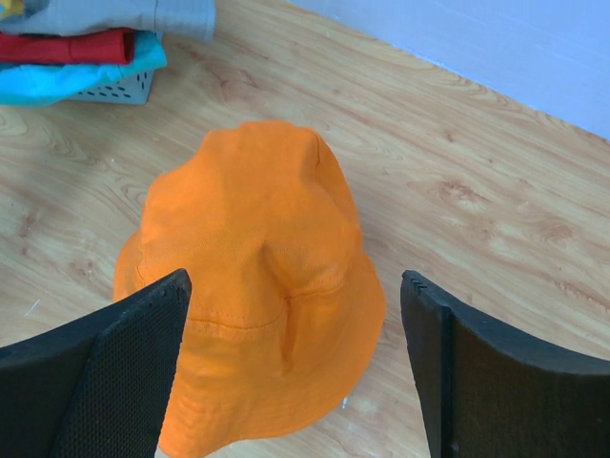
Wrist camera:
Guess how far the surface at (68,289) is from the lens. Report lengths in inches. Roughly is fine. 18 inches.
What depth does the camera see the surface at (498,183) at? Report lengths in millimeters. 476 millimeters.
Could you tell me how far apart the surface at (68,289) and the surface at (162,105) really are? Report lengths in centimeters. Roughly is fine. 24 centimeters.
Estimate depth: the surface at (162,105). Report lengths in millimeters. 513 millimeters.
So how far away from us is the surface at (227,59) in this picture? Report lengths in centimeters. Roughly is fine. 53 centimeters.
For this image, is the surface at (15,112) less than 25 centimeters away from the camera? Nope.
